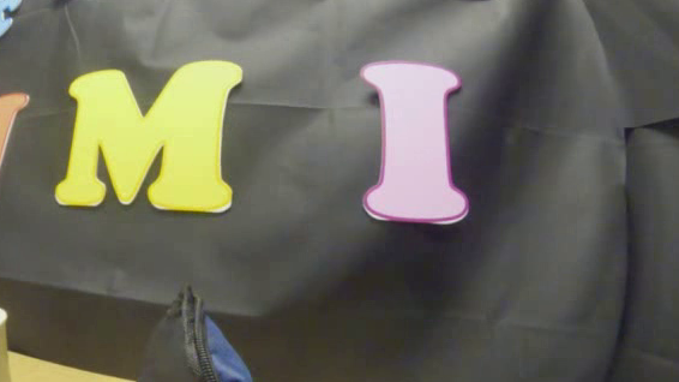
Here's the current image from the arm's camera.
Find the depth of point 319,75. About 64.7 cm from the camera.
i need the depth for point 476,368 Roughly 57.3 cm.
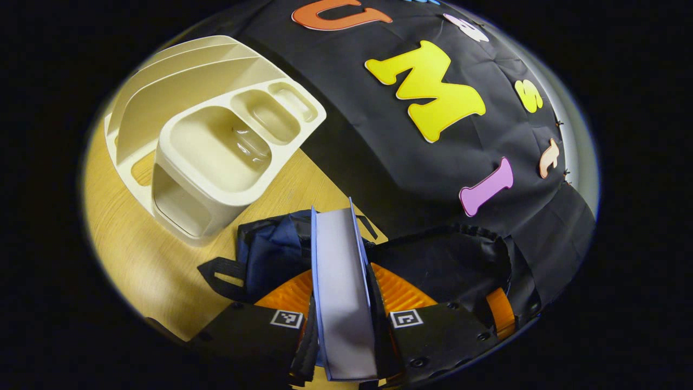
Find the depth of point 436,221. About 62.8 cm from the camera.
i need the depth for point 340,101 Roughly 41.7 cm.
